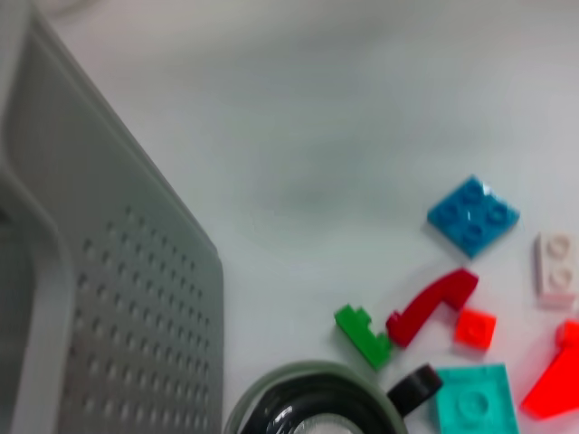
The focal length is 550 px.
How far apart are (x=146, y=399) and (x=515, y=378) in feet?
0.536

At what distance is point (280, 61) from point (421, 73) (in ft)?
0.283

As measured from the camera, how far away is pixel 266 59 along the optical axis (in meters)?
0.349

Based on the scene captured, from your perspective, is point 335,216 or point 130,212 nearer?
point 130,212

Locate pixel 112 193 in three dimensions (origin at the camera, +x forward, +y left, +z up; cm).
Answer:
(17.2, 5.3, 0.8)

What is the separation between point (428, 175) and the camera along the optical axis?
0.970ft

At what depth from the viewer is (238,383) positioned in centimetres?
27.2

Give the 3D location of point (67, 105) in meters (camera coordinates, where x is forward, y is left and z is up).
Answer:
(0.150, 0.058, 0.031)

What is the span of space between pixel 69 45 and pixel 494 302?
1.055 ft

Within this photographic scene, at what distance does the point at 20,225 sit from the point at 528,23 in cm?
30.3

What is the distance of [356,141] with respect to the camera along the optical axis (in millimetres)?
313

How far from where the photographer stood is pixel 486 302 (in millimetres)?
265

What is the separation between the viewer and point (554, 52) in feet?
1.017

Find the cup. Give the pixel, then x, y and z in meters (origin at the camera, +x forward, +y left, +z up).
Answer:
[316,403], at (0.250, -0.015, -0.083)

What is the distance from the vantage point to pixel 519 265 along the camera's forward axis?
0.880 ft

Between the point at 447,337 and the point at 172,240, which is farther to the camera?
the point at 447,337

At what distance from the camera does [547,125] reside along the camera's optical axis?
29.3 cm

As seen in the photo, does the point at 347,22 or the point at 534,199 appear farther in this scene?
the point at 347,22
